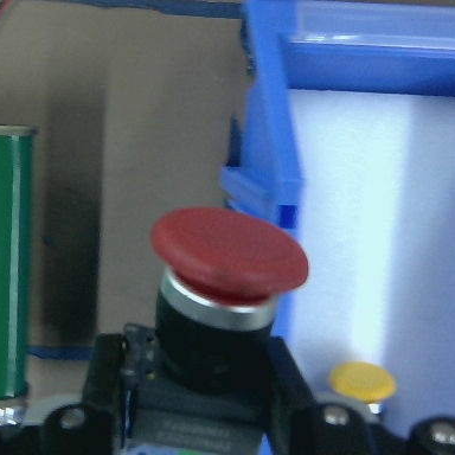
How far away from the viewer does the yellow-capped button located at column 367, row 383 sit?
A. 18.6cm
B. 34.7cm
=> B
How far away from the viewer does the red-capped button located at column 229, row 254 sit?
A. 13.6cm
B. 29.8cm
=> A
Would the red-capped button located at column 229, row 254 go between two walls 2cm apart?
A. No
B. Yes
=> A
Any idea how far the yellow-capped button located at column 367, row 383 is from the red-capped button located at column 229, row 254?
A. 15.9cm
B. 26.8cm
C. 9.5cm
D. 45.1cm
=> B
